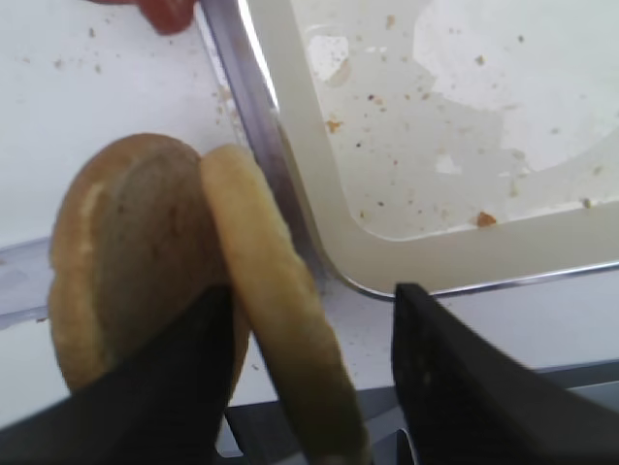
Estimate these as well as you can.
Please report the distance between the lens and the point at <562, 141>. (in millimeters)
~155 millimeters
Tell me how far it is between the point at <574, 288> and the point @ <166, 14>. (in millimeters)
~167 millimeters
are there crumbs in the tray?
yes, there are small brown crumbs scattered in it.
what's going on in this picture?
a gripper with dark, blurry fingers is over some bread-like pieces beside a pale tray scattered with crumbs, with a bit of something red near the top edge.
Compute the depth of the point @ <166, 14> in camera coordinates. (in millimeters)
~105 millimeters
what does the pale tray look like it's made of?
probably plastic
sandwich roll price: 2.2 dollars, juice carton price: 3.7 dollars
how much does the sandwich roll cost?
2.2 dollars
